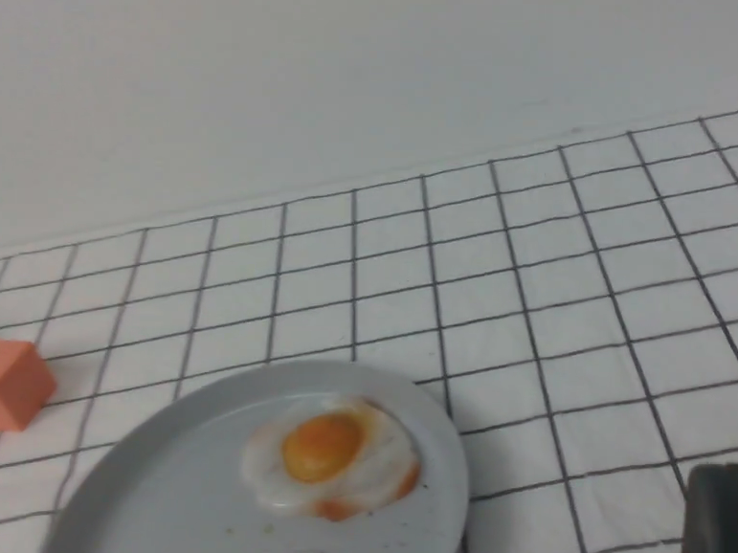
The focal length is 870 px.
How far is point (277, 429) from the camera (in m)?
0.426
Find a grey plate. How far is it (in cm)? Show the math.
Pixel: (163, 519)
Edge pixels: (68, 504), (466, 504)
Apparent size = 466 - 68 = 398 px
Physical size: about 18.2 cm
Distance = focal length * physical size / apparent size = 870 * 18.2 / 398 = 39.8 cm
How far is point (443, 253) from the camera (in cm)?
52.8
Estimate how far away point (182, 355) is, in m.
0.494
